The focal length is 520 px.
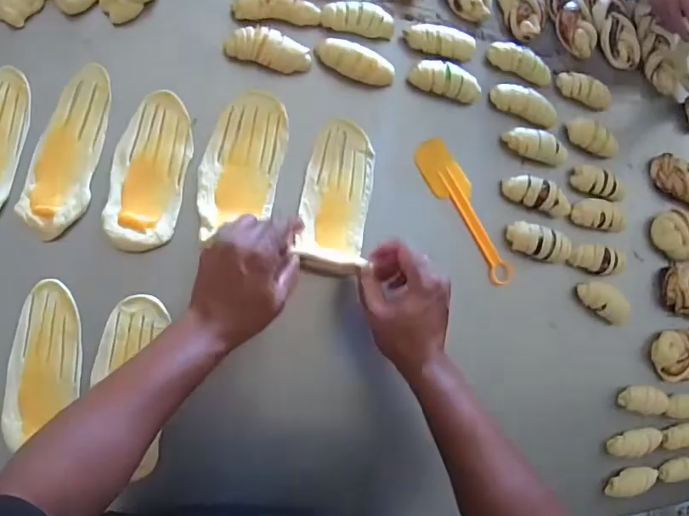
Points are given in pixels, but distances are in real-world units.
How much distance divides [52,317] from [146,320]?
0.334 ft

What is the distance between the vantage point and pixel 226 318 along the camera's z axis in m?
0.441

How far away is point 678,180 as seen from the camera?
2.237 feet

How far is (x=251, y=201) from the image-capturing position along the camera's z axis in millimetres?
547

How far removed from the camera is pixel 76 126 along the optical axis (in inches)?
19.98

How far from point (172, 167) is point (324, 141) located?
17.2cm

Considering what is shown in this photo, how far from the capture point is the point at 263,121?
564 mm

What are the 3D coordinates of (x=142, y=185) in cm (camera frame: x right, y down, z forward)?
(-21.2, -7.6, 51.6)

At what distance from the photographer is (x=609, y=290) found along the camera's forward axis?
63.5 centimetres

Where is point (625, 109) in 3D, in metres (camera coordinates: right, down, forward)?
(0.463, -0.228, 0.735)

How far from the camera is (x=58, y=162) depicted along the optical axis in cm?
49.7

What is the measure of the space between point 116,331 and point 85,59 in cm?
31.6

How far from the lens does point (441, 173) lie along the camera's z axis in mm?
602

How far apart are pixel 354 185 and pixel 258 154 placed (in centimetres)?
11.2

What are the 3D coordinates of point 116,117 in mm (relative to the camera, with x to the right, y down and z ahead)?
(-250, -154, 522)

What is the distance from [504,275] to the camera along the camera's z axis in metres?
0.626
